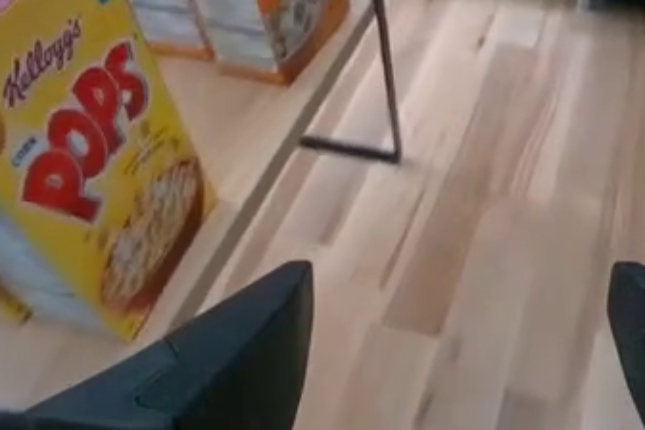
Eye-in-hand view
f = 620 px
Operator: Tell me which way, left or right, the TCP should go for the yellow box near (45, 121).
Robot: Left.
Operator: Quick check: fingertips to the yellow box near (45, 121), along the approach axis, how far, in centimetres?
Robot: About 7.3 cm.
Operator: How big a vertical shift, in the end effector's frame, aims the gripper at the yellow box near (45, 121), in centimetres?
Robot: Up by 1.2 cm.
